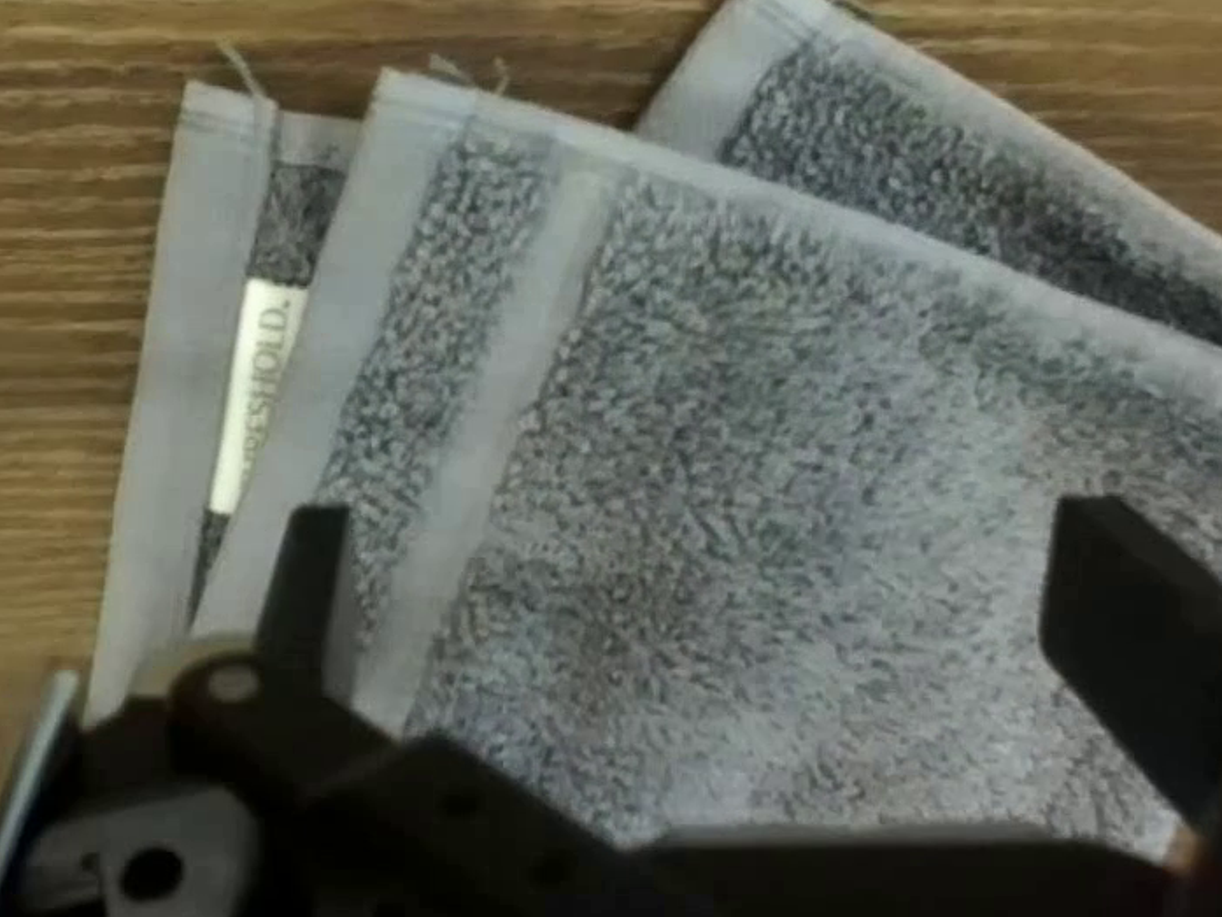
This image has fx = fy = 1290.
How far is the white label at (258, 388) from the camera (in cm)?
25.0
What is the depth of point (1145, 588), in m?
0.138
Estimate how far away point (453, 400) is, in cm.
23.6
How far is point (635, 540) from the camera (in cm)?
25.4
